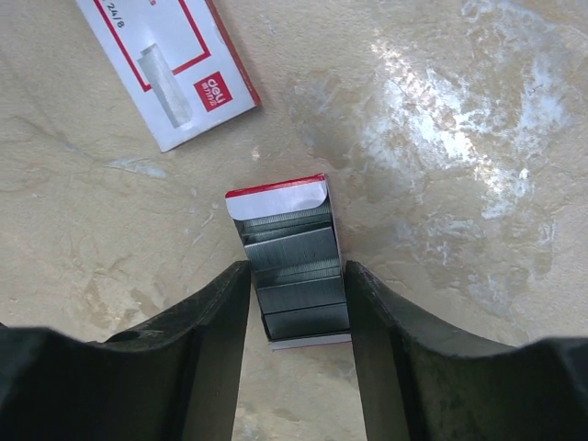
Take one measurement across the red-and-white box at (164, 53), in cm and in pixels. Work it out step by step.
Real size ≈ 3.9 cm
Endpoints: (120, 76), (222, 25)
Size in pixels = √((222 - 120)² + (76 - 25)²) = 114 px
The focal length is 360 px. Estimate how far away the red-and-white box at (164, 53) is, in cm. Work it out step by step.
Distance from the camera = focal length × real size / size in pixels = 360 × 3.9 / 114 = 12.3 cm
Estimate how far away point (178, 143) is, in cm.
12.8
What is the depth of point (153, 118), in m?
0.125
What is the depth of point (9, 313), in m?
0.177
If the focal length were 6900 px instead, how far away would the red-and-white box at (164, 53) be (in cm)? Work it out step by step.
Distance from the camera = focal length × real size / size in pixels = 6900 × 3.9 / 114 = 236.1 cm
